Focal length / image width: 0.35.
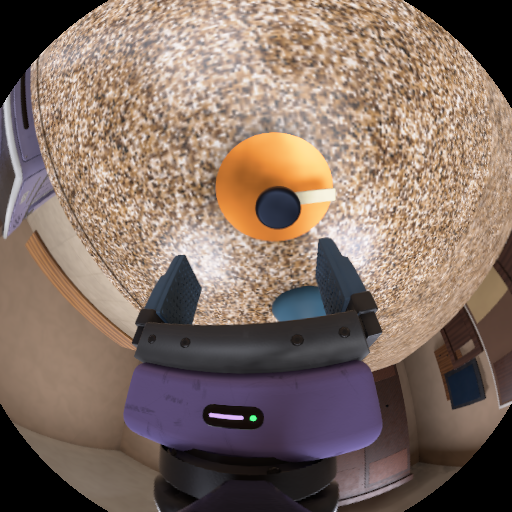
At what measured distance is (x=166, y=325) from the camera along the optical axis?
0.225ft

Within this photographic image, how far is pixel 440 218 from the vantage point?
7.01 inches

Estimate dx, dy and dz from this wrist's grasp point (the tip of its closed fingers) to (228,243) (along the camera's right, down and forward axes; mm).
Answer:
(-34, -24, 101)

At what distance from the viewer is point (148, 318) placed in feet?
0.258

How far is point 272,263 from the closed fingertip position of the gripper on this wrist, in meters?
0.124

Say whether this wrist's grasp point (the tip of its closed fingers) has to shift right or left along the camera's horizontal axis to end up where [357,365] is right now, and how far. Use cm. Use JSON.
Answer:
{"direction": "right", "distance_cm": 3.6}

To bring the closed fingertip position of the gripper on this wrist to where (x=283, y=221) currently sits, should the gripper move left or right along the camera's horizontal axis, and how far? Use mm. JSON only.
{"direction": "right", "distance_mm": 24}

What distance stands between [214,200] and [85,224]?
256 millimetres

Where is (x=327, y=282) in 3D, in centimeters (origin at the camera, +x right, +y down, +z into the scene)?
(4.4, 1.6, 10.3)

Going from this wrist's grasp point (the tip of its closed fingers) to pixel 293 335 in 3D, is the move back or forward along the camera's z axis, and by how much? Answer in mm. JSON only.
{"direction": "back", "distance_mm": 72}

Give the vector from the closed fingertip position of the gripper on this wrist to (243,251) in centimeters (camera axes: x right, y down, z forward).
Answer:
(-1.5, -1.4, 10.9)

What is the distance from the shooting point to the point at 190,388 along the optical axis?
4.6 cm

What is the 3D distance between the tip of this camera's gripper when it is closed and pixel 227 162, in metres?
0.096

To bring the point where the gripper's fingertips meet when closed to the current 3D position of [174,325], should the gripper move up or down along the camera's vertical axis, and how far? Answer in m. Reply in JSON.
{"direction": "down", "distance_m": 0.023}

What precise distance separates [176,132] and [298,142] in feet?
0.402

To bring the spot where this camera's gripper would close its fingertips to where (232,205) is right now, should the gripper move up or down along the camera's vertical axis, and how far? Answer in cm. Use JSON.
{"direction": "up", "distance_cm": 5.9}

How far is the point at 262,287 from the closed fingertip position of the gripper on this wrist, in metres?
0.163

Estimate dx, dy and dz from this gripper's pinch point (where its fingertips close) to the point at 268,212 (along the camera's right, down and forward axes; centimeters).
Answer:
(1.2, -4.1, 0.1)

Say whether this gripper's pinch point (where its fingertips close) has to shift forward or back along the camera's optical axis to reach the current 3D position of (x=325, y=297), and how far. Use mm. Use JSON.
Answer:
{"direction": "back", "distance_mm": 22}

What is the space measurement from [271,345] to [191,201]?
0.607 ft
